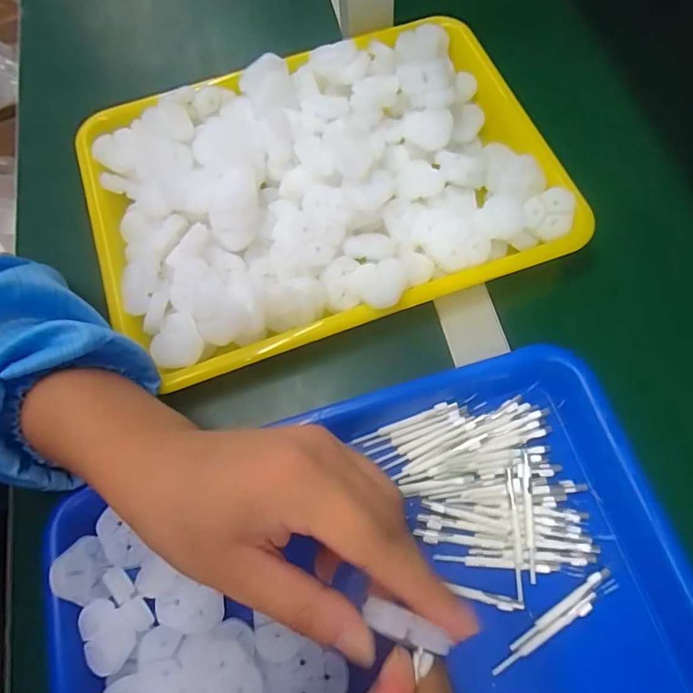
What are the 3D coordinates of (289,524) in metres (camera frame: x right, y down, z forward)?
(-0.022, 0.070, 0.193)

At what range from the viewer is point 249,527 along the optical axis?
194 mm

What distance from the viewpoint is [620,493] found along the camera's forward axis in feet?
0.966

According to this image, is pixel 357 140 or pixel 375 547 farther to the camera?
pixel 357 140

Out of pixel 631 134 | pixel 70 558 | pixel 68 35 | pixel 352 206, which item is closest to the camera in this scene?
pixel 70 558

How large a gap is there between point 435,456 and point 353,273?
0.433 feet

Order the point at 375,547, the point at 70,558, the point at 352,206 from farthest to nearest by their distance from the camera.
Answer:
the point at 352,206 → the point at 70,558 → the point at 375,547

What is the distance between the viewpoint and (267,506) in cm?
19.4

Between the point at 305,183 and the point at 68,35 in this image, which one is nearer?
the point at 305,183

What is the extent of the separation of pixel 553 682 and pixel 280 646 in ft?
0.491

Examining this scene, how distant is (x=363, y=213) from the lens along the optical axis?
0.344m

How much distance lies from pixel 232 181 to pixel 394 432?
0.201 meters

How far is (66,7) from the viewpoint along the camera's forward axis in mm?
502

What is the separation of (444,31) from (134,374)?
372mm

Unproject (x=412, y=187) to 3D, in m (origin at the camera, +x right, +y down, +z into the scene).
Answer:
(0.048, -0.115, 0.359)

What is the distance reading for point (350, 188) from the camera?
338 mm

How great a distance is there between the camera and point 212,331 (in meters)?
0.317

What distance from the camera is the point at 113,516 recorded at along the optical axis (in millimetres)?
291

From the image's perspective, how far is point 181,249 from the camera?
1.108ft

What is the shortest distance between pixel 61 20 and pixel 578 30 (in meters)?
0.735

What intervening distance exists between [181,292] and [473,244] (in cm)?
19.6

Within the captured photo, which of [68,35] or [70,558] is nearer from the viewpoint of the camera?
[70,558]

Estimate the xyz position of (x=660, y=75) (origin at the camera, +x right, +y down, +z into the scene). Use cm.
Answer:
(54.9, -47.3, 85.8)
